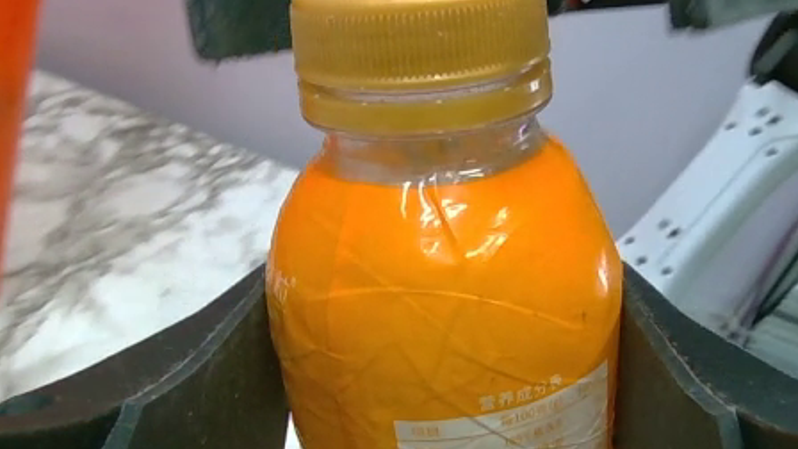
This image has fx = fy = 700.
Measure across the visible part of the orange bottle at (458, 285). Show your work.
Real size: about 5.7 cm
Edges: (268, 285), (620, 285)
Size in pixels = 620 - 268 = 352 px
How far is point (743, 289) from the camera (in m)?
0.808
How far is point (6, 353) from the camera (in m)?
0.449
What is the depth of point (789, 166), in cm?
48.1
